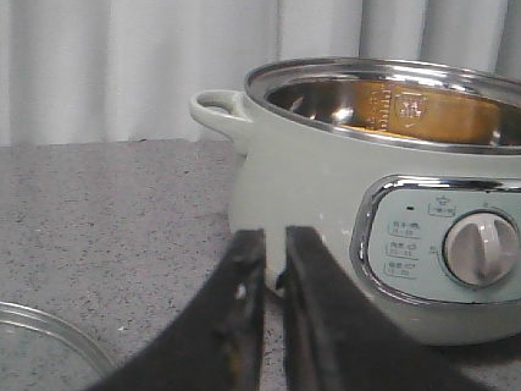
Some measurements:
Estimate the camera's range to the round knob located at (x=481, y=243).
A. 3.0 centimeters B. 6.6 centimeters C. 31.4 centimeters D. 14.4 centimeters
C.
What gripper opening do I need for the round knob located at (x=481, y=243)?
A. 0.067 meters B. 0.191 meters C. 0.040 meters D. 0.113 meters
C.
